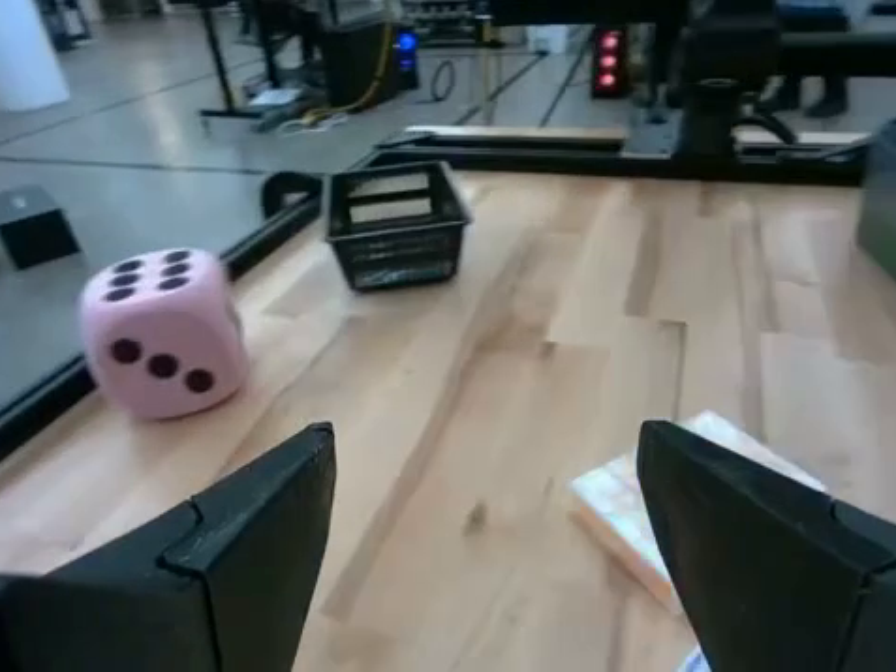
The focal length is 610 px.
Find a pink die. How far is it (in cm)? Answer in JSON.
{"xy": [160, 325], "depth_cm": 33.5}
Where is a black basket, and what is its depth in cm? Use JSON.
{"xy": [399, 214], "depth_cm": 58.4}
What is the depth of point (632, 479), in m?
0.276
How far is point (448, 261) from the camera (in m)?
0.472
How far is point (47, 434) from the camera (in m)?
0.371
